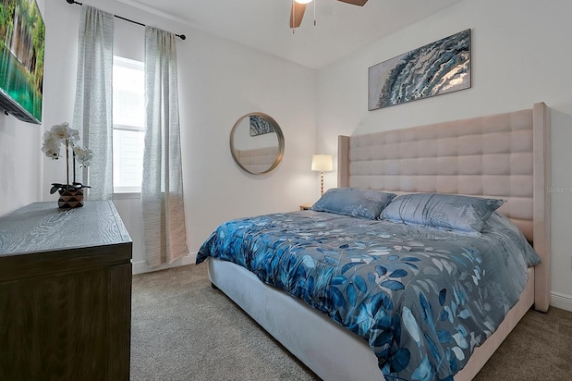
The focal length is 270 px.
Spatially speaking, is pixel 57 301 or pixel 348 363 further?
pixel 348 363

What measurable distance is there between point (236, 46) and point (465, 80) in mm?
2720

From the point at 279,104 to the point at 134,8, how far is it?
80.0 inches

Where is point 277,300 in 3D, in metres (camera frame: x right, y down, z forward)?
(-0.05, 0.68, 1.65)

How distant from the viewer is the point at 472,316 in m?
1.25

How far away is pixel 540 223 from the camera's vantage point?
2.13m

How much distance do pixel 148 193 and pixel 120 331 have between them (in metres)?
2.37

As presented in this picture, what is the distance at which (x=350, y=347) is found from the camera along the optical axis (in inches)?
47.6

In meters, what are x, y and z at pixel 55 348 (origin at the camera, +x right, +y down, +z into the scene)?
(-0.60, 0.41, 0.69)

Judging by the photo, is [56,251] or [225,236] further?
[225,236]

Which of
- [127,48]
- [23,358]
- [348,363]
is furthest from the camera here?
[127,48]

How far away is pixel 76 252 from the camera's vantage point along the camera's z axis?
72 cm

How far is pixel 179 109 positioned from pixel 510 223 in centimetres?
344

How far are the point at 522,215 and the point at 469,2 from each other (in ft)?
6.81

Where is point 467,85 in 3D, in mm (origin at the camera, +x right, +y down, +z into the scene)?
(1783, -1033, 2646)

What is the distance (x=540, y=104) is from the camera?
6.95ft

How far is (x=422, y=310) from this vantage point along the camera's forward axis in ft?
3.46

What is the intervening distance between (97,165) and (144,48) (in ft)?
4.48

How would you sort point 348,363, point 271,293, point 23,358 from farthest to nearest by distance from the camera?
point 271,293, point 348,363, point 23,358

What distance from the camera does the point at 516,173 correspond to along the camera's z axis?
229 cm

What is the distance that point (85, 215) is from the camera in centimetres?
138

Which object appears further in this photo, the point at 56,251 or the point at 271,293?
the point at 271,293

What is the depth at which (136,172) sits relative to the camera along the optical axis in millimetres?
2957
